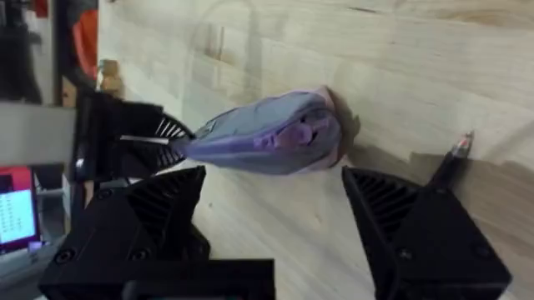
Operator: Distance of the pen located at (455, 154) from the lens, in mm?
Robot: Approx. 225 millimetres.
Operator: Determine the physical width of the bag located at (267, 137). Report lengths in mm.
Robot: Approx. 75 millimetres.
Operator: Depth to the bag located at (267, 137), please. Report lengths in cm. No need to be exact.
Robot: Approx. 25 centimetres.
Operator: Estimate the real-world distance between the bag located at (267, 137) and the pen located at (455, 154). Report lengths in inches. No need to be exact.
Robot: Approx. 6 inches.
